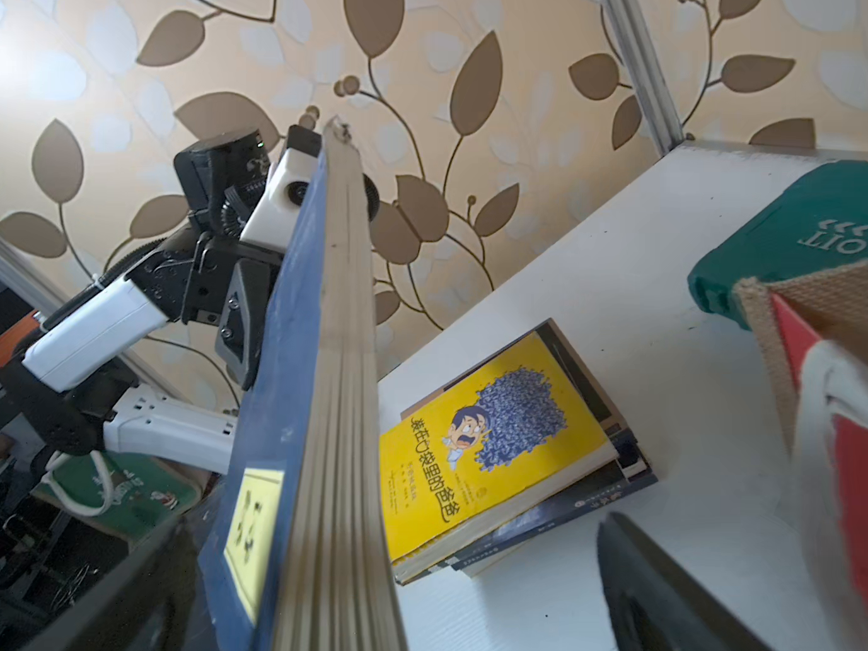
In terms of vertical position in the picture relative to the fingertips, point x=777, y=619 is further down.
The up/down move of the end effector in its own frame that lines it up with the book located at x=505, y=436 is 18.9 centimeters down.
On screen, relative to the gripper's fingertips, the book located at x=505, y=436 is higher.
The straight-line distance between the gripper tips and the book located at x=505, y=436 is 31.9 centimeters.
